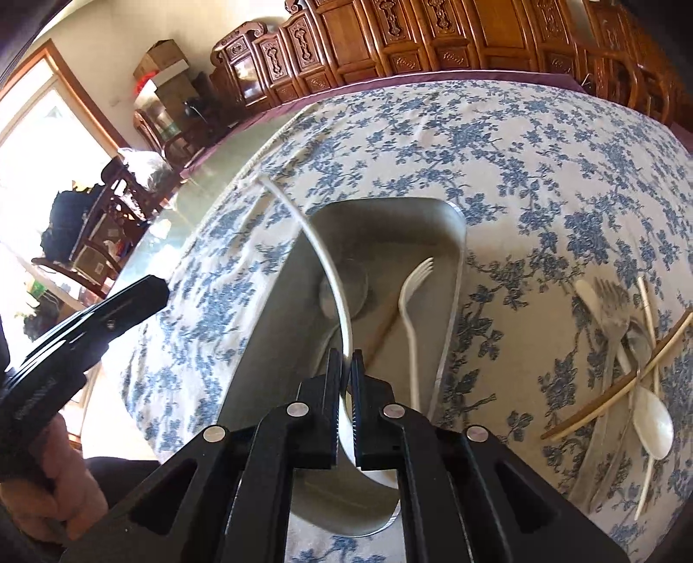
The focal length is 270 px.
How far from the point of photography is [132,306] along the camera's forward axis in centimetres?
10.0

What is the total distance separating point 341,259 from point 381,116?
1.092ft

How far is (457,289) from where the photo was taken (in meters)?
0.131

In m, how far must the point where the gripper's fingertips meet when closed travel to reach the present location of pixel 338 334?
0.077

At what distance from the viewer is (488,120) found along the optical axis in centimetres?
29.1

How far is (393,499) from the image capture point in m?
0.130

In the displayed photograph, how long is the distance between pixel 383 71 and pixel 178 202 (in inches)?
41.55

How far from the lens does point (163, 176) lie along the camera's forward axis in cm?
135.5

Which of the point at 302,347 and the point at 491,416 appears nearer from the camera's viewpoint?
the point at 491,416

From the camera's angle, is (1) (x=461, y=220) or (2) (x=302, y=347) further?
(2) (x=302, y=347)

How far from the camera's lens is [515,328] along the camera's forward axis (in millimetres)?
156

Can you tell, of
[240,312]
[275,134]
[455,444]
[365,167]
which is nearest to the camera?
[455,444]

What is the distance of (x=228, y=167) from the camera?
0.552m

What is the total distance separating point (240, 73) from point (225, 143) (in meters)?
1.007

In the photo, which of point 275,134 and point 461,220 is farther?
point 275,134

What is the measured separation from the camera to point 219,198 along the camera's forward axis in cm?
45.9

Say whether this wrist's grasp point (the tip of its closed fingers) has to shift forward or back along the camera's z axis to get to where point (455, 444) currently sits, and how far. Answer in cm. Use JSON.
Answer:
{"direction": "back", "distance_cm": 6.2}

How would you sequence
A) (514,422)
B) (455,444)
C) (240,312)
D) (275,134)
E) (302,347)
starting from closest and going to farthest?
(455,444) < (514,422) < (302,347) < (240,312) < (275,134)

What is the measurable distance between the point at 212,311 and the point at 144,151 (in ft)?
6.185

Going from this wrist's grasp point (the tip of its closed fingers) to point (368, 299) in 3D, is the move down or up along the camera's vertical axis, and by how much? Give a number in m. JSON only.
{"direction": "up", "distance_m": 0.031}

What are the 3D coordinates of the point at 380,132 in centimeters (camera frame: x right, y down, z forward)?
(5.4, -24.8, 35.9)

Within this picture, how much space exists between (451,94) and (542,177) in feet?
0.999

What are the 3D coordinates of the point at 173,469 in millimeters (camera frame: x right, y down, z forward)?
(-45, 47, 48)

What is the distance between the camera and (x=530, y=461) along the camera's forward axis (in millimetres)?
108

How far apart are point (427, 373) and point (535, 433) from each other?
0.087 metres

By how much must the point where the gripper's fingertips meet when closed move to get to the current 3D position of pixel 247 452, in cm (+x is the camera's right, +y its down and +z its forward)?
(-3.0, 1.1, -6.4)

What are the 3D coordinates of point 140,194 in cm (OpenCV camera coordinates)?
(-115.2, -55.2, 110.4)
